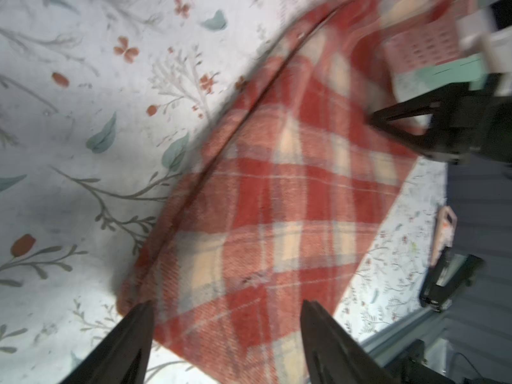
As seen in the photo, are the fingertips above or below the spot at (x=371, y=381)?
In the photo, the fingertips are above the spot at (x=371, y=381).
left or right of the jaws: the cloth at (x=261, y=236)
Right, as far as I can tell.
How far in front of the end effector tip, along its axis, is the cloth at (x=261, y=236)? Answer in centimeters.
About 7.8 centimeters.
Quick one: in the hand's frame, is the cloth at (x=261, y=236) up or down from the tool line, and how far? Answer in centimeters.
Shift 2.1 centimeters down.
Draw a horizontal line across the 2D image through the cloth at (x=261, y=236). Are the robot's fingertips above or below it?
In the 2D image, the robot's fingertips are below the cloth at (x=261, y=236).
